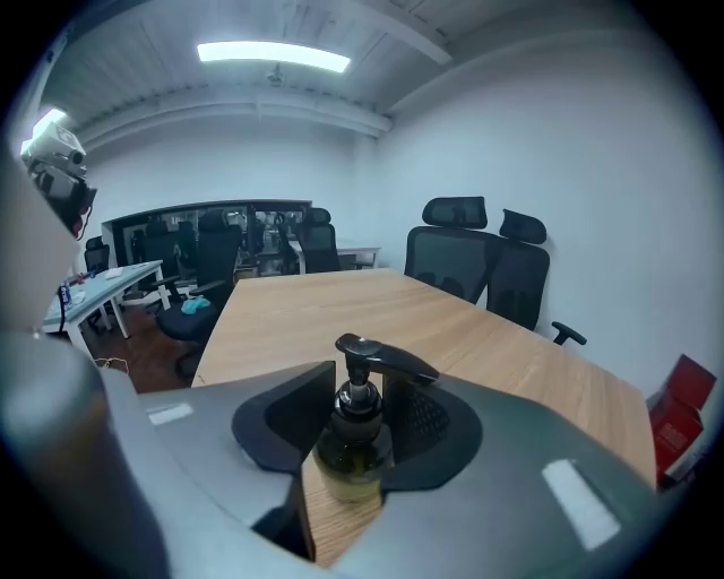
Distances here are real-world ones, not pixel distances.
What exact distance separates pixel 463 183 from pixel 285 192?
1.81 metres

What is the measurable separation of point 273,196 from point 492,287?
7.231 feet

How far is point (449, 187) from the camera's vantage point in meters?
1.01

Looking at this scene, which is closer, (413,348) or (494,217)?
(413,348)

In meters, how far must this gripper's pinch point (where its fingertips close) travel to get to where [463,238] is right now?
0.77

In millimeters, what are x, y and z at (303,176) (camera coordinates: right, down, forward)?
(-709, -1313, 1761)

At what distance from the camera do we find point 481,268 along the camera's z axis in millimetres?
632

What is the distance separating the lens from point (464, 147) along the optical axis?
0.83 meters

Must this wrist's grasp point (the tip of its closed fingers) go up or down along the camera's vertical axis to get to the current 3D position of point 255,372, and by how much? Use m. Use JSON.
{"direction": "down", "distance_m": 0.061}

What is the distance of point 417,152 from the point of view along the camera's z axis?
1.18 metres

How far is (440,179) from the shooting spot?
3.474 ft

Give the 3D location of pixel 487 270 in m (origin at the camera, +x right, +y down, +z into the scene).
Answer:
(0.524, -0.071, 0.632)

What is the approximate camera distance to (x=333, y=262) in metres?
1.30

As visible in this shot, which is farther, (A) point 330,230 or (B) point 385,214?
(B) point 385,214

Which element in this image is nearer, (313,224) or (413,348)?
(413,348)

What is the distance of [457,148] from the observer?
876 mm

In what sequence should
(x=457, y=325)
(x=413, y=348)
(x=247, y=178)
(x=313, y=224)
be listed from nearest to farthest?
(x=413, y=348) < (x=457, y=325) < (x=313, y=224) < (x=247, y=178)

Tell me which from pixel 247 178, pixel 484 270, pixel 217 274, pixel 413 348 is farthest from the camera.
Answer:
pixel 247 178

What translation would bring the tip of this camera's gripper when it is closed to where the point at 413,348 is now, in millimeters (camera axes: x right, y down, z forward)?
(90, 49, 162)

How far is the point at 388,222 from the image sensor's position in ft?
5.58

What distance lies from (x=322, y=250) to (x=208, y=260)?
0.74m

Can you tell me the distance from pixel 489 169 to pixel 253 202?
2.19 metres

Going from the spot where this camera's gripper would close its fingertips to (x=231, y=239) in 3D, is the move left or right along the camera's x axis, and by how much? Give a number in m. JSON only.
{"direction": "left", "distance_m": 0.731}

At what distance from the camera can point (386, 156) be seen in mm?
1559

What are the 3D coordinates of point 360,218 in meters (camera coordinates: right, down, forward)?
(-0.040, -0.860, 2.048)

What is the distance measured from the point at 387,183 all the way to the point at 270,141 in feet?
4.73

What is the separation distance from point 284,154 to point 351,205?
1027 millimetres
